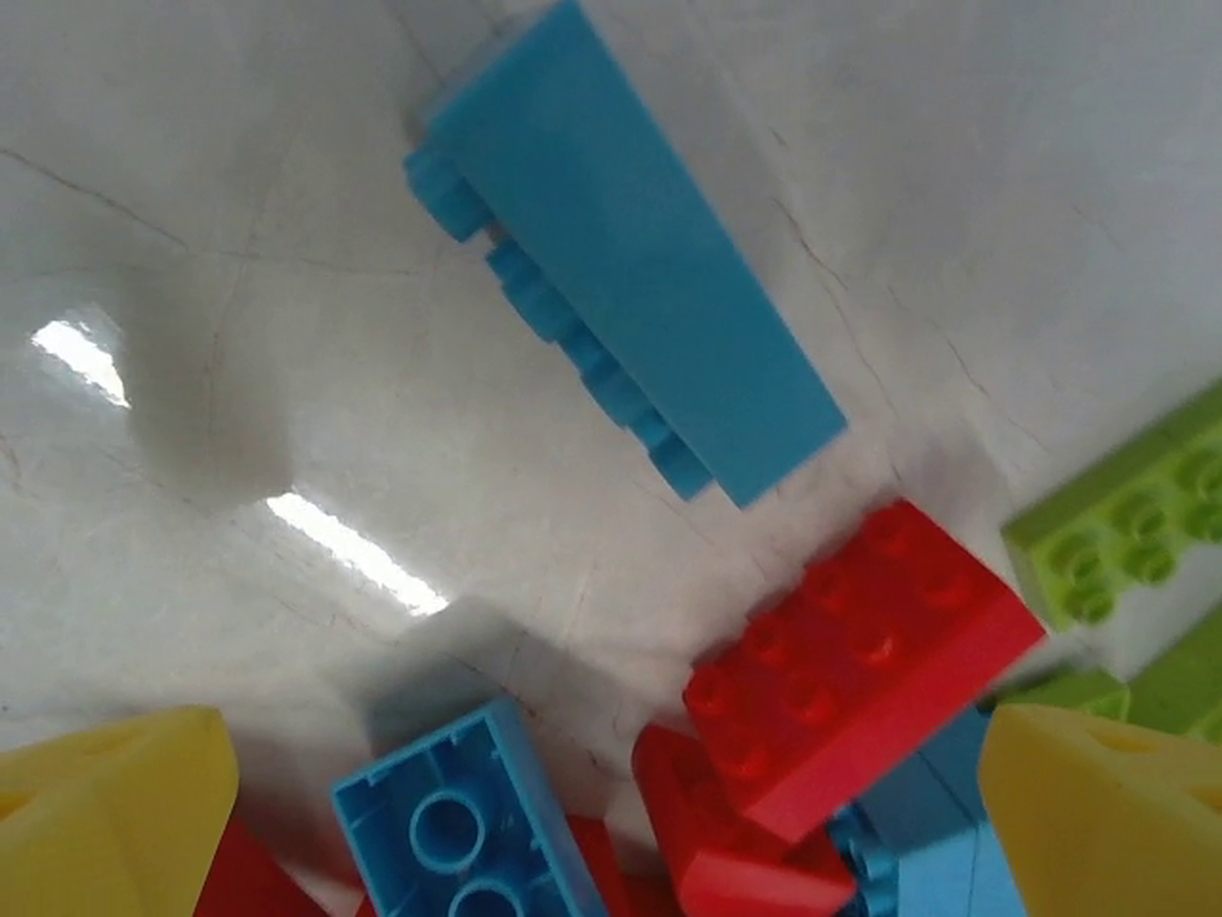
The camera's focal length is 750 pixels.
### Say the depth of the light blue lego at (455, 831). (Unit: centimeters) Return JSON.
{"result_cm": 13.0}

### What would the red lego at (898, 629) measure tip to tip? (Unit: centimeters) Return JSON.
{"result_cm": 6.2}

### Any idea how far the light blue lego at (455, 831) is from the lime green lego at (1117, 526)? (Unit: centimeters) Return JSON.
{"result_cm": 15.0}

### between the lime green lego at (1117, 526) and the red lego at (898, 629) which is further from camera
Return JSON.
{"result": "lime green lego"}

